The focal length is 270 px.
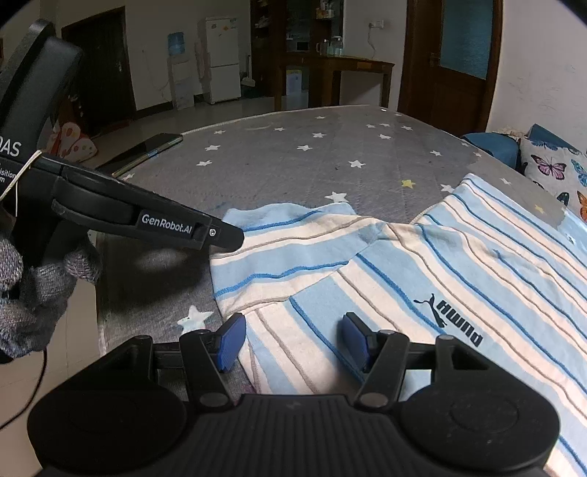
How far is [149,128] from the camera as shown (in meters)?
2.87

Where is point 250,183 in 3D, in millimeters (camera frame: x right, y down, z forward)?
(-49, -82, 307)

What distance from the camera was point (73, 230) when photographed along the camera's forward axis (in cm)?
10.3

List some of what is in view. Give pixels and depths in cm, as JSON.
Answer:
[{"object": "striped polo shirt", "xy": [422, 279], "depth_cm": 19.2}, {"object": "star-print bed cover", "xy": [294, 165], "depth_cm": 34.1}]

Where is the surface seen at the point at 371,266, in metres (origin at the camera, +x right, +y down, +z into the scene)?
(0.058, 0.009, 0.199)

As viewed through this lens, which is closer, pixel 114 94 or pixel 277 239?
pixel 277 239

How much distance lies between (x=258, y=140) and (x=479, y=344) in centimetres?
41.0

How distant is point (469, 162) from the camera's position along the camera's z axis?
39.6cm

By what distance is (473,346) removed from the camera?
0.15 m

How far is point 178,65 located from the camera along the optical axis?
10.410 feet

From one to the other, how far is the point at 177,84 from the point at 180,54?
1.723 feet

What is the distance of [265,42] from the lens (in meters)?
3.25

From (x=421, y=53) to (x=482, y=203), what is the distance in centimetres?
232.5

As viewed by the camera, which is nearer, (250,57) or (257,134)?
(257,134)

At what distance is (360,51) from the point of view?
2.08 metres

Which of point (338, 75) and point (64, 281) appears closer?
point (64, 281)

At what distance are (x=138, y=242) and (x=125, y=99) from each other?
14.733ft

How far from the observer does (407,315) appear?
0.557ft
